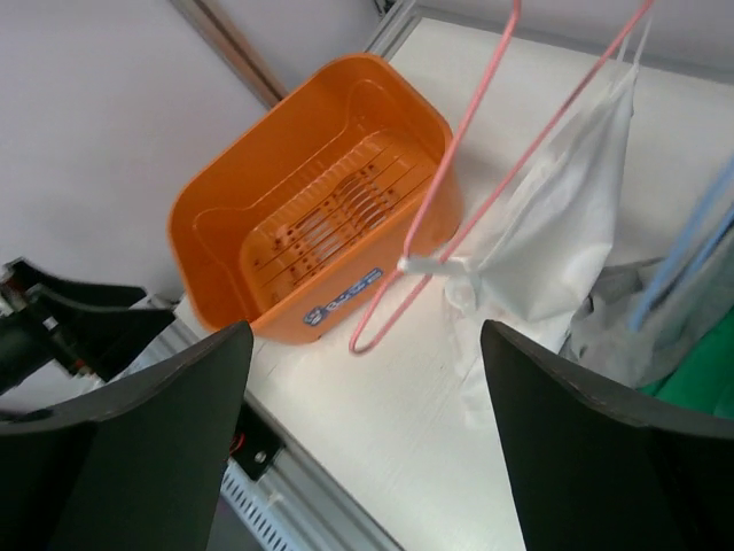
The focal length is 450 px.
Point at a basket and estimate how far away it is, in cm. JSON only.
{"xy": [287, 230], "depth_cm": 74.2}
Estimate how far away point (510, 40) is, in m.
0.724
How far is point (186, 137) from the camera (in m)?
0.728
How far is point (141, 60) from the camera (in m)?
0.623
